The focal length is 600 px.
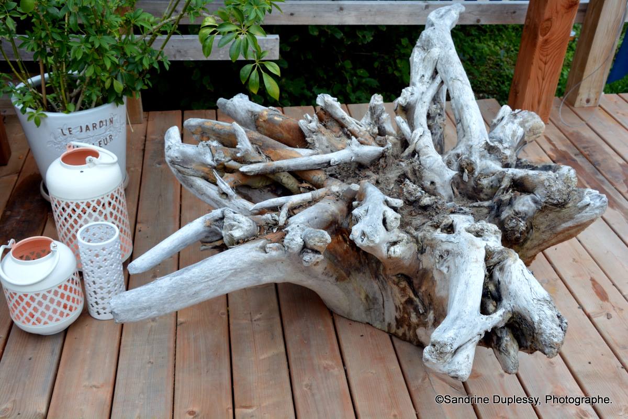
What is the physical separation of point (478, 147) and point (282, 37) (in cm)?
206

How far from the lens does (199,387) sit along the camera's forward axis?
180cm

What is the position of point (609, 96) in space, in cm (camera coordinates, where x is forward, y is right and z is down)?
(349, 173, -66)

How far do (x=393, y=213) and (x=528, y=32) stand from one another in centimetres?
189

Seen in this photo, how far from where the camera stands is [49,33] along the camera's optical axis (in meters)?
2.11

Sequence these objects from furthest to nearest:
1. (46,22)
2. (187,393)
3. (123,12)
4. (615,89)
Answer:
(615,89)
(123,12)
(46,22)
(187,393)

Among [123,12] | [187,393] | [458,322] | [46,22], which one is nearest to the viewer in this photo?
[458,322]

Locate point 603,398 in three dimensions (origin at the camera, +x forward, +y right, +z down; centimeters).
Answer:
(180, 87, 57)

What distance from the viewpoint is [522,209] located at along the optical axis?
5.80 feet

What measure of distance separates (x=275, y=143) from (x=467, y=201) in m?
0.67

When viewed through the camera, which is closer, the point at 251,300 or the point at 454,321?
the point at 454,321

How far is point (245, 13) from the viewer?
189cm

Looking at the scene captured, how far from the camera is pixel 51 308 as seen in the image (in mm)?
1899

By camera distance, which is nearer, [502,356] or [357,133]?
[502,356]

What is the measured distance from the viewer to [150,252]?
1699 mm

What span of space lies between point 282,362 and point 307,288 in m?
0.36

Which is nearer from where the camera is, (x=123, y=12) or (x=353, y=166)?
(x=353, y=166)

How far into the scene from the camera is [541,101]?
315cm

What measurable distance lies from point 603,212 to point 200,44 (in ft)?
6.26

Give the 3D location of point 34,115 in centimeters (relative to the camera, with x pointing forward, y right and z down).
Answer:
(218, -102, -34)

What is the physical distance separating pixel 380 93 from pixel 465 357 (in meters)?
3.02

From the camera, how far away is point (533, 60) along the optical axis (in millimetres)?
3023

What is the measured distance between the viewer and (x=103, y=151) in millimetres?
2115
